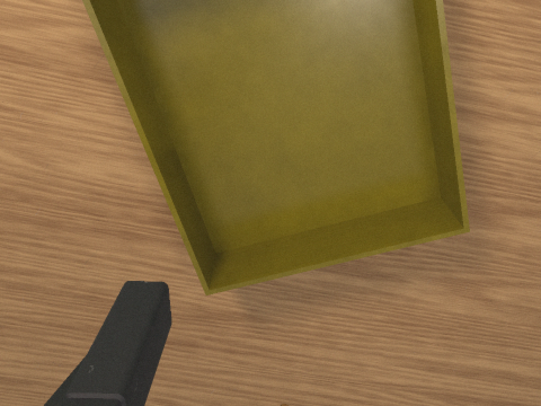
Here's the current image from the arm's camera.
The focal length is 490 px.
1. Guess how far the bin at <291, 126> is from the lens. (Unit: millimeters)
approximately 365 millimeters
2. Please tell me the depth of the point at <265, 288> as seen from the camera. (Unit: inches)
approximately 17.0 inches
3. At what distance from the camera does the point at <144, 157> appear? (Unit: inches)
approximately 14.9 inches
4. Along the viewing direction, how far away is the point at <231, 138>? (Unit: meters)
approximately 0.369 meters
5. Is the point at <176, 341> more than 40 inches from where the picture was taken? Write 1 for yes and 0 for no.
0
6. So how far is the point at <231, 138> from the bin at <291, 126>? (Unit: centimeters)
approximately 4.5 centimeters
